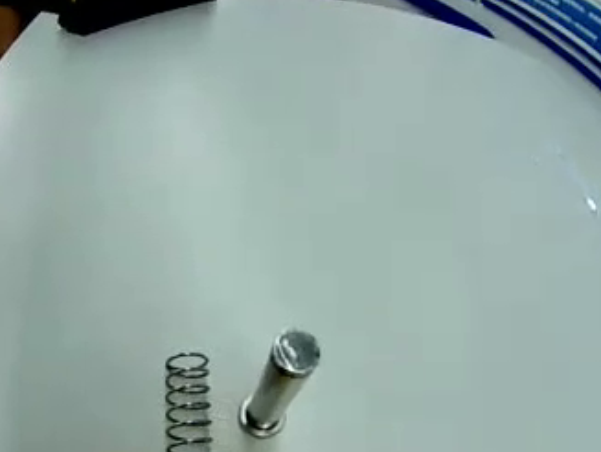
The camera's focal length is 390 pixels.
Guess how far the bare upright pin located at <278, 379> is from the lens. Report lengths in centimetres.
8.7 cm
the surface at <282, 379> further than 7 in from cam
no
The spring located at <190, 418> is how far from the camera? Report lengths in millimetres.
120 mm
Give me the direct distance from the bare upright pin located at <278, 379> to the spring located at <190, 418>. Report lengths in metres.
0.056 m
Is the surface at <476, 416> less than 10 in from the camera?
yes
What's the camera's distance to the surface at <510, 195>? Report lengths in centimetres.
27.0 cm
